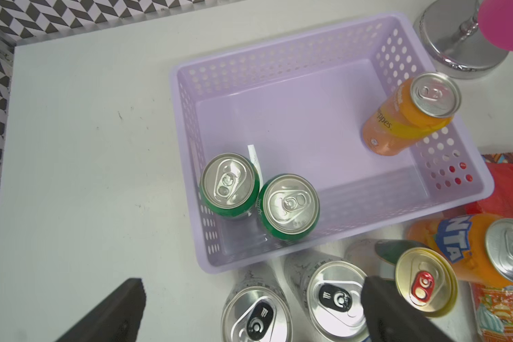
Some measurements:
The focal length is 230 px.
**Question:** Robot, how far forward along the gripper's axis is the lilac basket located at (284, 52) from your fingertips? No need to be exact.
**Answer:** Around 30 centimetres to go.

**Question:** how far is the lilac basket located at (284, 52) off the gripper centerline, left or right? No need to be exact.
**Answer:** For the lilac basket located at (284, 52): 7 centimetres right.

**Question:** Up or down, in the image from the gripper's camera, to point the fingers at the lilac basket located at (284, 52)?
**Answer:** I'd say up.

